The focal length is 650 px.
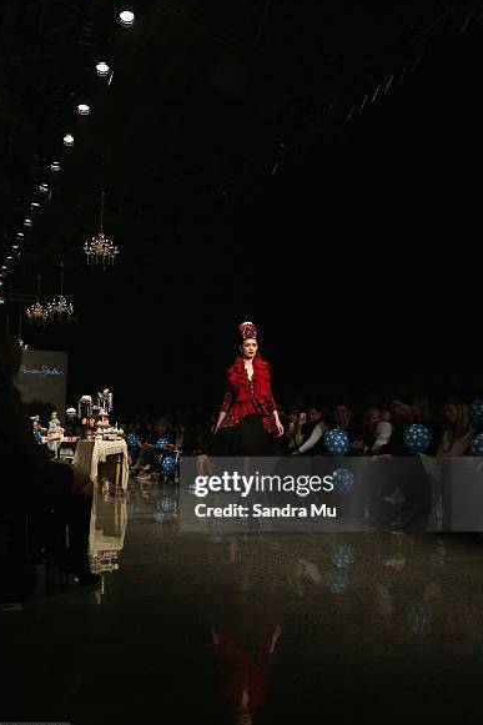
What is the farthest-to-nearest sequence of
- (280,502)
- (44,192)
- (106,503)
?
(44,192) > (106,503) > (280,502)

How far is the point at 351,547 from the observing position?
4.01 meters

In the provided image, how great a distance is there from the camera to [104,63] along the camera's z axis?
6.84 meters

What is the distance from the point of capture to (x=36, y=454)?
8.72ft

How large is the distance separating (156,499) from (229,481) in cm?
235

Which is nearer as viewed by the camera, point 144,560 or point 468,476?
point 144,560

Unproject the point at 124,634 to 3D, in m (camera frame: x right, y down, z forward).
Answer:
(-0.40, 0.93, 2.20)

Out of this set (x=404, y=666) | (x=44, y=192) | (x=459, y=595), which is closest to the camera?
(x=404, y=666)

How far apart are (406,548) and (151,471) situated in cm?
657

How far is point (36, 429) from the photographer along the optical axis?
6.23m

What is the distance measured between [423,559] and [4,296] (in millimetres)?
13310

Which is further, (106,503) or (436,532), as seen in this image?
(106,503)

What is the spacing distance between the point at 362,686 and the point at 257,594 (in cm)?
108

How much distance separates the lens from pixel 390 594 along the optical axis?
2.80m

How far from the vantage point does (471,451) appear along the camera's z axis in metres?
4.33

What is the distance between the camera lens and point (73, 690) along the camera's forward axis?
1.71 metres

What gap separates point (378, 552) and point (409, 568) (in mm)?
481

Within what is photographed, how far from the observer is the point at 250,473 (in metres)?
4.61

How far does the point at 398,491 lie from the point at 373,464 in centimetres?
27

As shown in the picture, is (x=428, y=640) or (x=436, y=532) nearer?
(x=428, y=640)

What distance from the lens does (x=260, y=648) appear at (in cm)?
206

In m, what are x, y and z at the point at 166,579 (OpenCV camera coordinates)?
(-0.36, 1.03, 3.08)

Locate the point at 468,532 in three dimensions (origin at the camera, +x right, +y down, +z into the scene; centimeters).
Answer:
(158, 118, 451)
